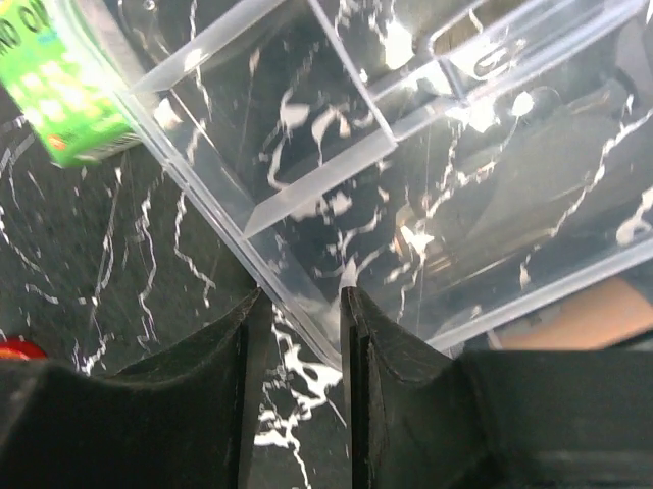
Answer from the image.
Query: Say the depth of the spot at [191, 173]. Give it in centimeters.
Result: About 14.0 centimeters.
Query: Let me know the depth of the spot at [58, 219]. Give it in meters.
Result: Looks like 0.150 meters.
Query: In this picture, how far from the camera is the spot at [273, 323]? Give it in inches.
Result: Roughly 6.6 inches.
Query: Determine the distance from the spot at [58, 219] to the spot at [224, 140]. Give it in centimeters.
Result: About 7.3 centimeters, straight-line.
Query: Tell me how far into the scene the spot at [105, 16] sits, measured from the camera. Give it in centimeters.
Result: 11.4 centimeters or so.
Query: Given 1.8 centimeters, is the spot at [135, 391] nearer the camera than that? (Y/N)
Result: N
